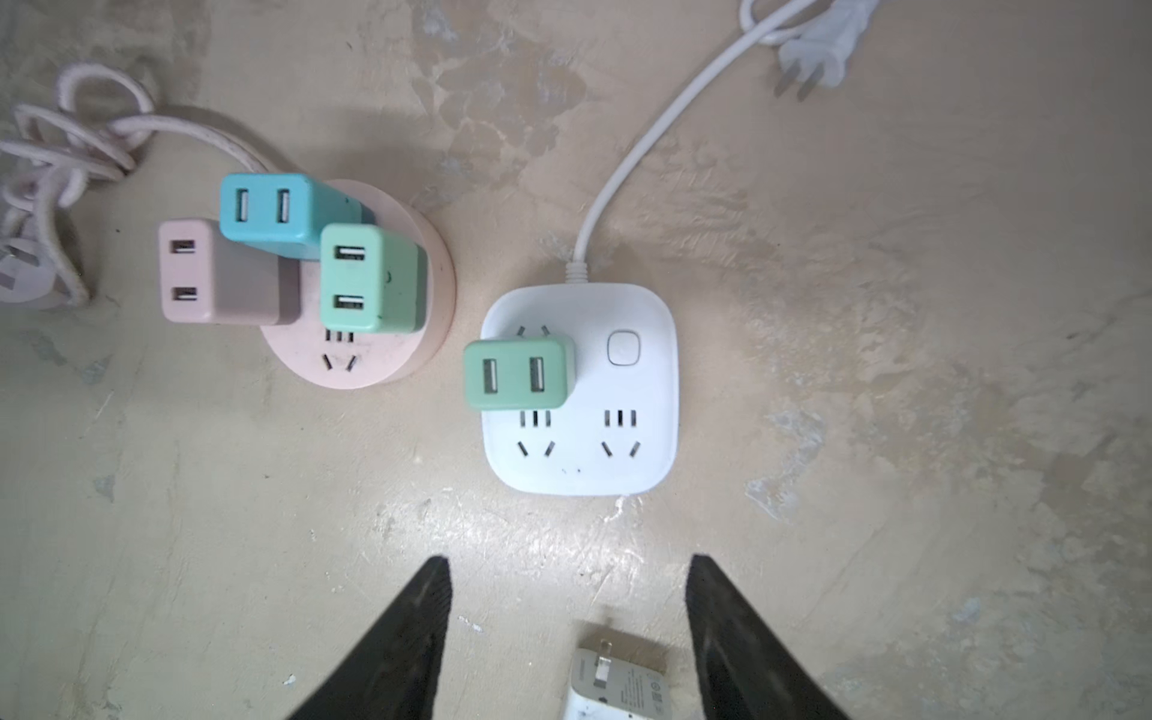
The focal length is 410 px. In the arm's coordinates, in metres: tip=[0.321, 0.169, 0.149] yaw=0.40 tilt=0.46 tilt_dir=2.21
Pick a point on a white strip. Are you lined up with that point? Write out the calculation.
White strip: pixel (623, 449)
Spot straight below the gripper: (590, 460)
Gap right in the image ≈ 0.015 m
Gap up in the image ≈ 0.005 m
Image right, in the arm's axes = (cos(yaw), sin(yaw)) = (cos(0.40), sin(0.40)) = (0.921, 0.389)
Image up, in the arm's axes = (-sin(yaw), cos(yaw)) = (-0.389, 0.921)
Move = gap right * image right + gap up * image up = 0.015 * (0.921, 0.389) + 0.005 * (-0.389, 0.921) = (0.012, 0.010) m
Goal = tip + move = (0.321, 0.169) + (0.012, 0.010) = (0.333, 0.179) m
Distance to move = sqrt(0.012^2 + 0.010^2) = 0.016 m
Lined up (within 0.02 m)? 0.016 < 0.02, so yes
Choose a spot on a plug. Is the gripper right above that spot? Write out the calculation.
Plug: pixel (518, 374)
Spot straight below the gripper: (590, 460)
Gap right in the image ≈ -0.026 m
Gap up in the image ≈ 0.042 m
Image right, in the arm's axes = (cos(yaw), sin(yaw)) = (cos(0.40), sin(0.40)) = (0.921, 0.389)
Image up, in the arm's axes = (-sin(yaw), cos(yaw)) = (-0.389, 0.921)
Move = gap right * image right + gap up * image up = -0.026 * (0.921, 0.389) + 0.042 * (-0.389, 0.921) = (-0.040, 0.029) m
Goal = tip + move = (0.321, 0.169) + (-0.040, 0.029) = (0.281, 0.198) m
Distance to move = sqrt((-0.040)^2 + 0.029^2) = 0.049 m
Lined up (within 0.02 m)? 0.049 >= 0.02, so no
